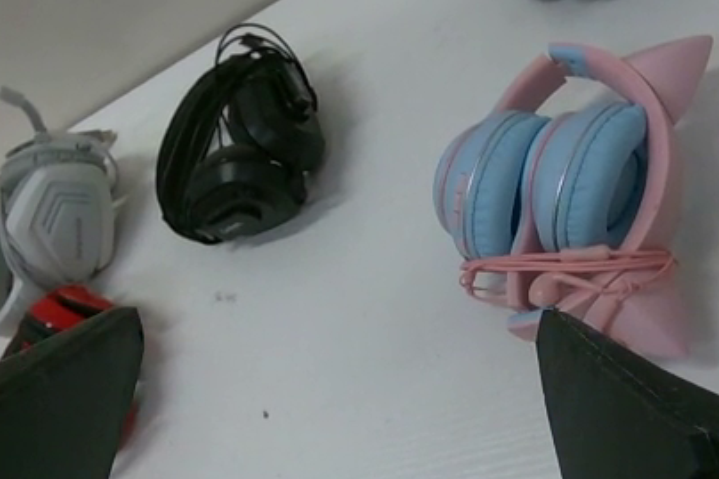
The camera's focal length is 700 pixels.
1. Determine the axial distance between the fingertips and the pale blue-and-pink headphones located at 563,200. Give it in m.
0.151 metres more.
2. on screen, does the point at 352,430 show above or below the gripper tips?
The point at 352,430 appears below the gripper tips in the image.
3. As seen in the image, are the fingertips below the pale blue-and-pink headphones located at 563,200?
Yes.
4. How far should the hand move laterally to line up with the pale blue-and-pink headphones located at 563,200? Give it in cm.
Roughly 10.2 centimetres right.
